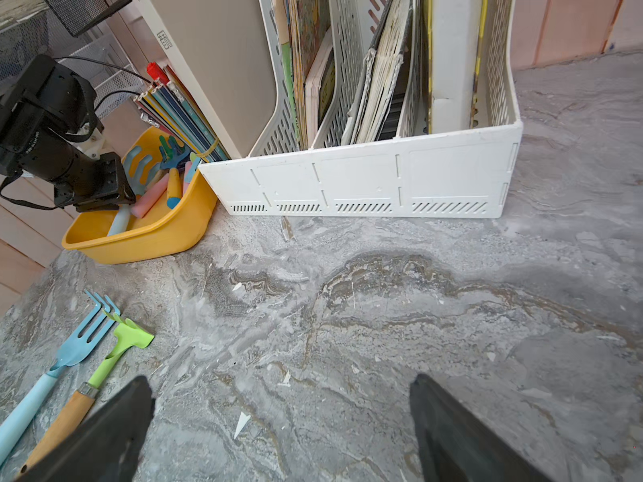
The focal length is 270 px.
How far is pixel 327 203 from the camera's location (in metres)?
0.330

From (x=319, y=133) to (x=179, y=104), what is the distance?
154mm

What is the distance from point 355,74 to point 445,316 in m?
0.327

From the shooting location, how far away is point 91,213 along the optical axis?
42.7 cm

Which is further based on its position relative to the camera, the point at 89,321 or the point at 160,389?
the point at 89,321

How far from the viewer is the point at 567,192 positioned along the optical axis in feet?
0.913

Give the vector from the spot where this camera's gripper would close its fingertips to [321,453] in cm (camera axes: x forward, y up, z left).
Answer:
(10.8, -9.8, -1.2)

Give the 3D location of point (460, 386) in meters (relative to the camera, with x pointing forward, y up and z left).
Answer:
(0.209, -0.097, -0.097)

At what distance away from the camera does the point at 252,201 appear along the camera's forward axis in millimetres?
367

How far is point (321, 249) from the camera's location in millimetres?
317

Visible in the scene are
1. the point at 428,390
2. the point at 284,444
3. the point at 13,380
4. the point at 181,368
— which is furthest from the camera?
the point at 13,380

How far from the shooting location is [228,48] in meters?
0.286

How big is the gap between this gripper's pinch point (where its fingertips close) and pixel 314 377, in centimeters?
15.4

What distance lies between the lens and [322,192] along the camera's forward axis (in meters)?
0.318

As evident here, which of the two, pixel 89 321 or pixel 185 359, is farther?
pixel 89 321

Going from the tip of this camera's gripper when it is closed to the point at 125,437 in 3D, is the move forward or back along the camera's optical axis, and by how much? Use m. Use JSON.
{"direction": "back", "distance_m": 0.023}

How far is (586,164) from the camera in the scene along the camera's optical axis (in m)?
0.291

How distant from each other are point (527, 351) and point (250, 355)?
0.730ft

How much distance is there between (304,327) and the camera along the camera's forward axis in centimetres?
26.5

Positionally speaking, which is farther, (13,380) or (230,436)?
(13,380)

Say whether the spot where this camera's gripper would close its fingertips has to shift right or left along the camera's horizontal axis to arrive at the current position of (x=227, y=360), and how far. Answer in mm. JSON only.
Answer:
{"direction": "left", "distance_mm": 84}

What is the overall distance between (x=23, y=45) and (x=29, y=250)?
0.406 m

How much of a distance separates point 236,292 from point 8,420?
0.294m

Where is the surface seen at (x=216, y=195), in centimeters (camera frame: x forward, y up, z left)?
(40.7, 6.8, 16.9)

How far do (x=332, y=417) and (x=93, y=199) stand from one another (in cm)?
43.9

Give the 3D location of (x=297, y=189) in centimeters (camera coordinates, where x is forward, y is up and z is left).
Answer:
(32.5, 5.8, 3.2)

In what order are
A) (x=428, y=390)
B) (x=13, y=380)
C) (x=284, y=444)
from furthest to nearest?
(x=13, y=380) > (x=284, y=444) > (x=428, y=390)
